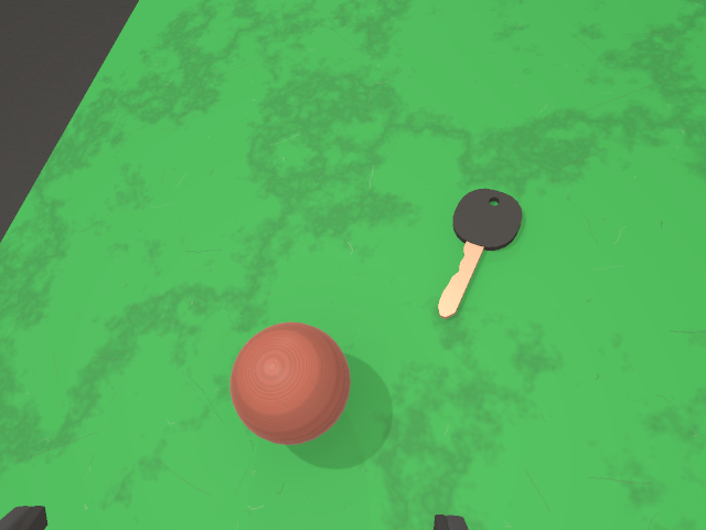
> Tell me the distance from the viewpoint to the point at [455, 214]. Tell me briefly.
About 211 millimeters.
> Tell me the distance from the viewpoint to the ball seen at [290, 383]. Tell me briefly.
About 157 millimeters.
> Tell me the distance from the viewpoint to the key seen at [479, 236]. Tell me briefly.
About 205 millimeters.
